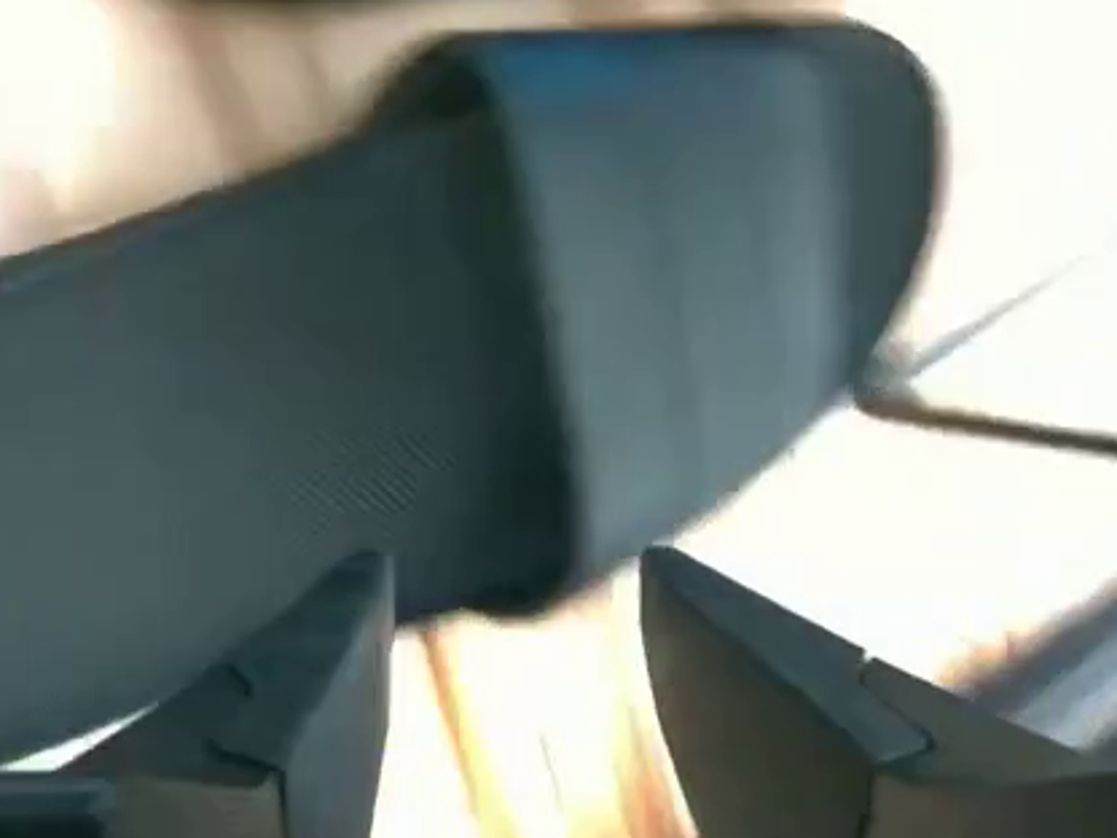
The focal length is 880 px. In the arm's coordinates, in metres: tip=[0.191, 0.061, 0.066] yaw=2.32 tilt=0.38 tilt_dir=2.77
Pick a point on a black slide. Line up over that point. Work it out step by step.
Black slide: pixel (449, 353)
Going straight down, the gripper lands at: (392, 470)
Error right in the image: about 0.011 m
Error up in the image: about 0.022 m
Image right, in the arm's axes = (cos(yaw), sin(yaw)) = (cos(2.32), sin(2.32)) = (-0.681, 0.732)
Image up, in the arm's axes = (-sin(yaw), cos(yaw)) = (-0.732, -0.681)
Move = error right * image right + error up * image up = 0.011 * (-0.681, 0.732) + 0.022 * (-0.732, -0.681) = (-0.024, -0.007) m
New position = tip + move = (0.191, 0.061) + (-0.024, -0.007) = (0.167, 0.054) m
Distance to move = sqrt((-0.024)^2 + (-0.007)^2) = 0.025 m
Lined up before the move (within 0.02 m)? 0.025 >= 0.02, so no
